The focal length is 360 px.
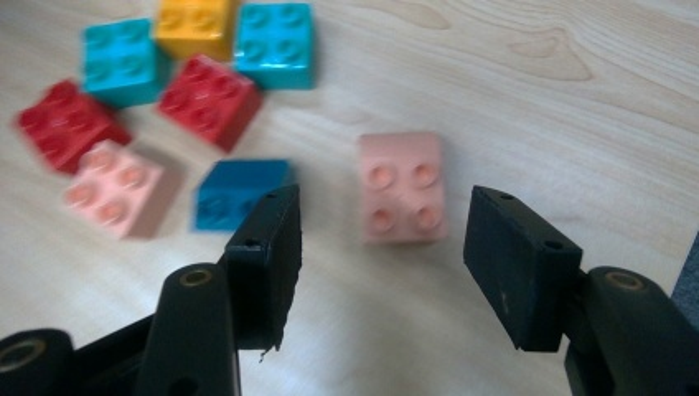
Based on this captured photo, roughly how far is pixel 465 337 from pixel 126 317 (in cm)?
14.5

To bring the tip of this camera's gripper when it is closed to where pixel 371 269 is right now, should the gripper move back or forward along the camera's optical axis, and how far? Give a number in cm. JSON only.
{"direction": "forward", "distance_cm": 3.9}

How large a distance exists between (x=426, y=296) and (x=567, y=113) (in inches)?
3.99

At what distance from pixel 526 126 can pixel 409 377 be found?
0.117m

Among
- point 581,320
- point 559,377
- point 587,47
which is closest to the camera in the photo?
point 581,320

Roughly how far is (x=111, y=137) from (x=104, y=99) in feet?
0.064

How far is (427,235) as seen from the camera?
13.2cm

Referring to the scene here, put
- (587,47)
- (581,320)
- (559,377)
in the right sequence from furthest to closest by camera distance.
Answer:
1. (587,47)
2. (559,377)
3. (581,320)

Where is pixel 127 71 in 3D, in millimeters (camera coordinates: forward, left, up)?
(154, 96, 54)

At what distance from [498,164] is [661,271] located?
0.076m

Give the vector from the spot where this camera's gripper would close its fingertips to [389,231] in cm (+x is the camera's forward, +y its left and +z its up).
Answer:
(2.2, -0.7, -0.6)

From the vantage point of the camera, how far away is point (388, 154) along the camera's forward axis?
0.456 feet

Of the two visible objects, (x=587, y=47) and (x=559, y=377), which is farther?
(x=587, y=47)

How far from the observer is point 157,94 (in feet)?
0.545

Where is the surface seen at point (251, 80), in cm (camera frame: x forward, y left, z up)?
(15.9, 4.3, 5.2)

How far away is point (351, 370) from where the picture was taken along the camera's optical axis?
0.476ft

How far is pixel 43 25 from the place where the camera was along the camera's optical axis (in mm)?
186

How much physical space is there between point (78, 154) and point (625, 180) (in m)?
0.233

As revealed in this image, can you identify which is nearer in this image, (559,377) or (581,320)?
(581,320)

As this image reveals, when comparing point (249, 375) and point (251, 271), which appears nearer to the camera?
point (251, 271)

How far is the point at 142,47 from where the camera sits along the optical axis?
158 millimetres

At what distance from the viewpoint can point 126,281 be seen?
0.159m

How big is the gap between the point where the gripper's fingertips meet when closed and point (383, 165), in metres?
0.031

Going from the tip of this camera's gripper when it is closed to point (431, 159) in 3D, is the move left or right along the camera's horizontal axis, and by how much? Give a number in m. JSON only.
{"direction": "right", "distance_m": 0.022}

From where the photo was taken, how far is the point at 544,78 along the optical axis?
6.30 inches

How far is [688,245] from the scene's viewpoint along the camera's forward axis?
143 millimetres

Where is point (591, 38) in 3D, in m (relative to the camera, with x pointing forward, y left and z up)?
(0.162, -0.110, 0.072)
